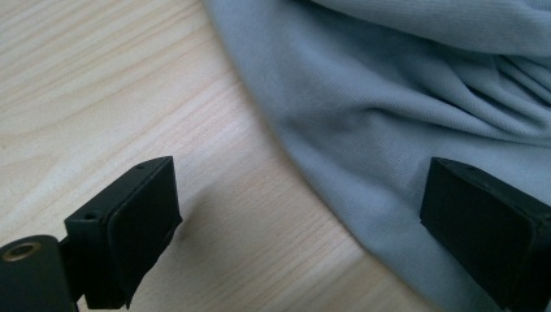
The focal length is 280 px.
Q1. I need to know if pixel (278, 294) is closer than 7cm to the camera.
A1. no

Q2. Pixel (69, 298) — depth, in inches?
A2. 2in

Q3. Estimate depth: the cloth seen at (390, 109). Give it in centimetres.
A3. 9cm

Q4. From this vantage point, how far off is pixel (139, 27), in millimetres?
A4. 132mm

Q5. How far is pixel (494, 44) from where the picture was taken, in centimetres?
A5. 8cm

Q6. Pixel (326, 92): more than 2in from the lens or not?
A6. yes

